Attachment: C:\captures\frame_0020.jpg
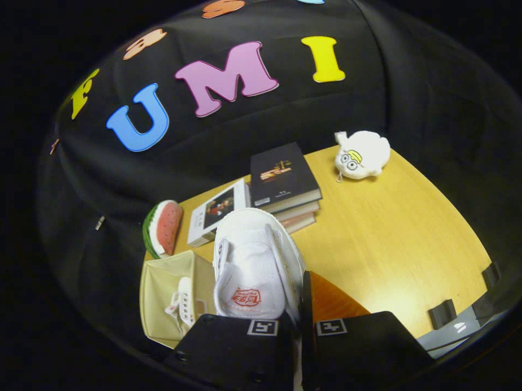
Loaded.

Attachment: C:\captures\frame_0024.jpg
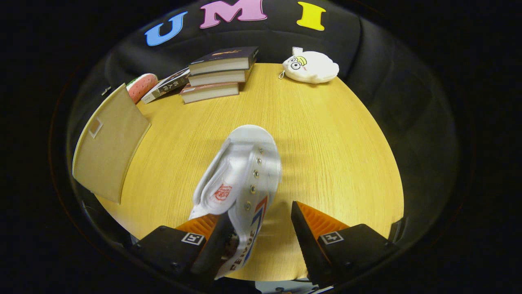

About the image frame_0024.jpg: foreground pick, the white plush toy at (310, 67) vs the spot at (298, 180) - the spot at (298, 180)
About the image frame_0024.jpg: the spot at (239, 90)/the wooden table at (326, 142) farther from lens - the spot at (239, 90)
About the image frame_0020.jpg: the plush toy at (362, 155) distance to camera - 44.4 cm
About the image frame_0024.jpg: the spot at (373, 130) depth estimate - 25.3 cm
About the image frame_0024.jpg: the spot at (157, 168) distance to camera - 20.6 cm
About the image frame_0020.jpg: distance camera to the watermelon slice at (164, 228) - 61.2 cm
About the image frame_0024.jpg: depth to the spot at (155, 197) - 17.0 cm
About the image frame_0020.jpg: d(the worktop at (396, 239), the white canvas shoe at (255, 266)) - 37.3 cm
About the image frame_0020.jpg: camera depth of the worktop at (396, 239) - 31.5 cm
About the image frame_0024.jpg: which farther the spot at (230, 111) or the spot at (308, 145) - the spot at (230, 111)
